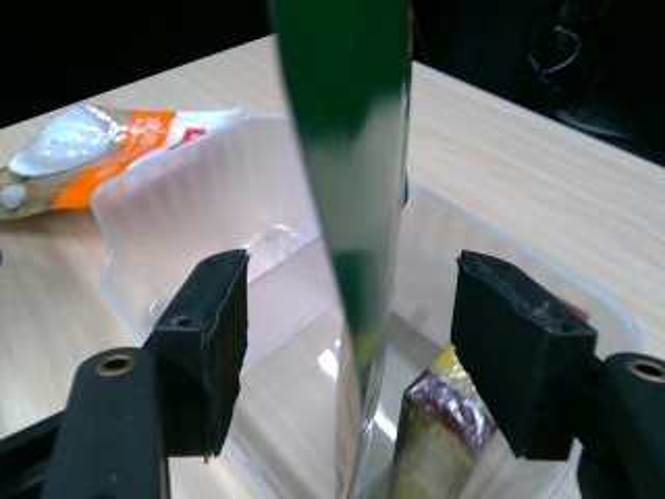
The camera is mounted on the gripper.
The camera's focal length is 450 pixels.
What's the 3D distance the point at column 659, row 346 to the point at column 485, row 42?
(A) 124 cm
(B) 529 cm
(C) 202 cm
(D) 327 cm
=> (A)
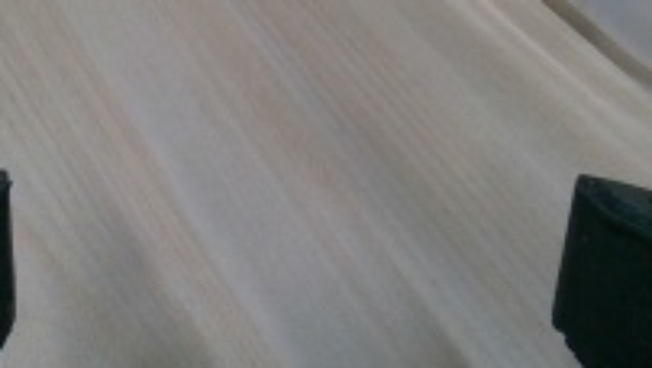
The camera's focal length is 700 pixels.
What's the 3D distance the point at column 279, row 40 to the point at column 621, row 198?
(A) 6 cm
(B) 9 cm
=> (B)
